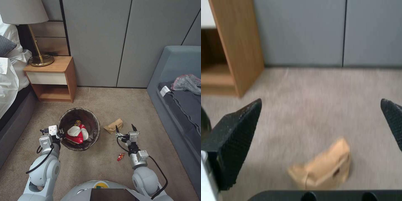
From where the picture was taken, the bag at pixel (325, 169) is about 34.9 cm away.
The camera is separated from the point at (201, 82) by 76.6 cm.
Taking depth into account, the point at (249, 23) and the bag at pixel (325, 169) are 73.1 cm apart.
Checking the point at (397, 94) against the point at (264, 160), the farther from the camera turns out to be the point at (397, 94).
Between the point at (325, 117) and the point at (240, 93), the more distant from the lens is the point at (240, 93).
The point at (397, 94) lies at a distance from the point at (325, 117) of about 35.8 cm.
